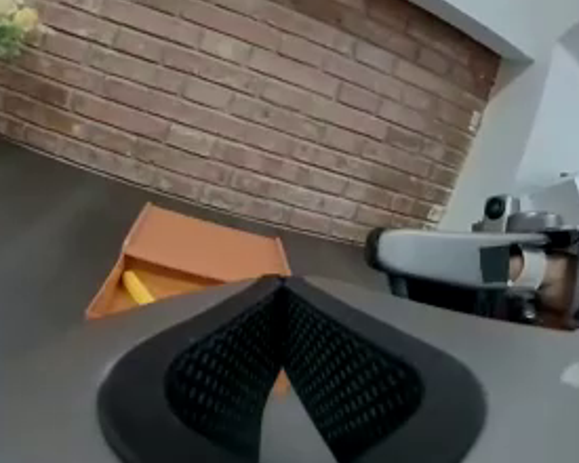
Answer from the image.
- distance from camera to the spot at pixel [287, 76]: 26.4in
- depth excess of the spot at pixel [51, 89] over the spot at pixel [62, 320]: 9.1in
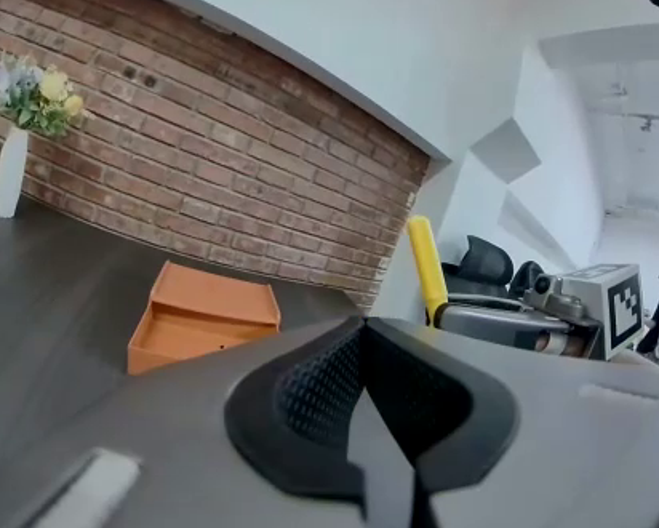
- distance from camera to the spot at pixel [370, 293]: 42.8in
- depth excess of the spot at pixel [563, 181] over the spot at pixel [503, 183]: 12.7in
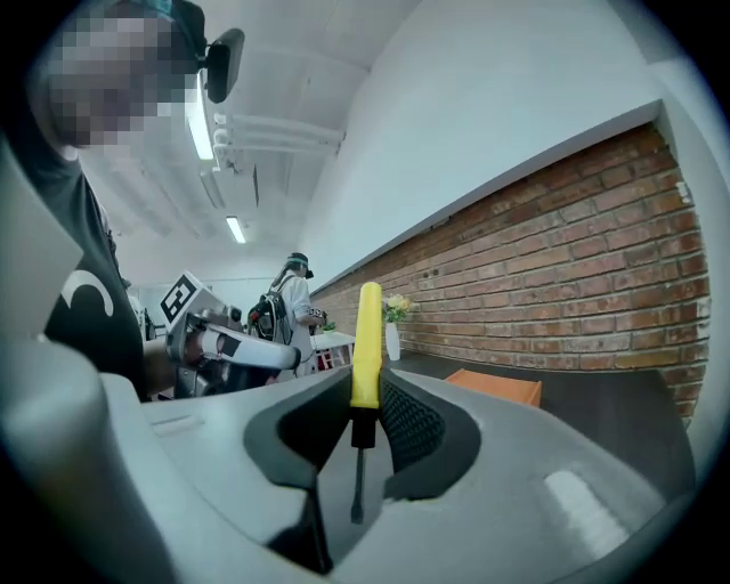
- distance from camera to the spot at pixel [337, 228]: 66.1in
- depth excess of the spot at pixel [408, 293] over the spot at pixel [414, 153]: 13.2in
